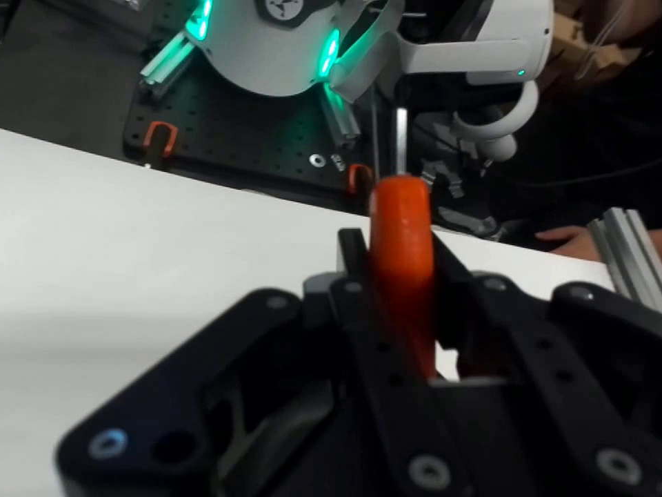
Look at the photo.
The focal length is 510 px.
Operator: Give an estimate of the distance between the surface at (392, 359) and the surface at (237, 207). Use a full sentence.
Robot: distance from the surface at (392, 359) to the surface at (237, 207) is roughly 0.375m
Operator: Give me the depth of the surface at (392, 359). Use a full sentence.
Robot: From the viewpoint of this photo, the surface at (392, 359) is 0.094m away.
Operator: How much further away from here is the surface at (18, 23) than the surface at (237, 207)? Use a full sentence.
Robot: The depth gap between the surface at (237, 207) and the farther surface at (18, 23) is 0.085m.
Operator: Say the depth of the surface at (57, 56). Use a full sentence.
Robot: Along the camera's viewing axis, the surface at (57, 56) is 0.529m out.
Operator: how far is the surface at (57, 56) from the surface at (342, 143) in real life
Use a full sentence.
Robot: In the real scene, the surface at (342, 143) and the surface at (57, 56) are separated by 0.319m, point to point.
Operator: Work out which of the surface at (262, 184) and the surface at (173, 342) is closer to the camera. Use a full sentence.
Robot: Comparing how far the surface at (262, 184) and the surface at (173, 342) are from the camera, the nearer is the surface at (173, 342).
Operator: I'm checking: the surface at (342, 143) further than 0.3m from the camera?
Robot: Yes
